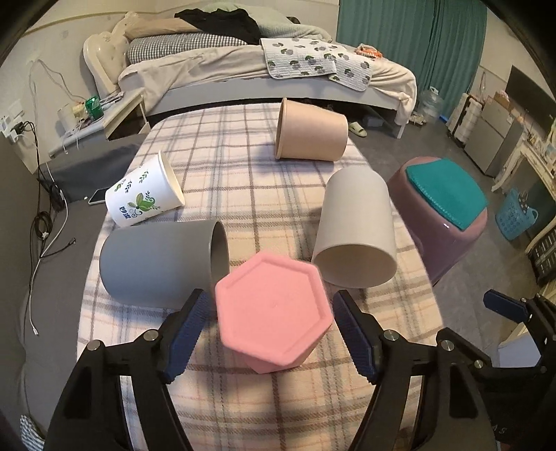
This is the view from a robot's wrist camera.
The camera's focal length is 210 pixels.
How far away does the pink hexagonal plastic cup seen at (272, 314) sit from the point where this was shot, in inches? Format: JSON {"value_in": 3.3}
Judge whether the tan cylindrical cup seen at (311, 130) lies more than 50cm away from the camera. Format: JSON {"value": false}
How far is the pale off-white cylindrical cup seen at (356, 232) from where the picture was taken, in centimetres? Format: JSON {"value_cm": 14.2}
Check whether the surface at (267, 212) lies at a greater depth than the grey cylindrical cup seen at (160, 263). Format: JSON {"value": true}
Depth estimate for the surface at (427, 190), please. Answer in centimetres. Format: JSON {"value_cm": 34.0}
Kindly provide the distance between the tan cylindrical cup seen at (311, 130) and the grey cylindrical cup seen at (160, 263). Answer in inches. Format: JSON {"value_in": 8.8}
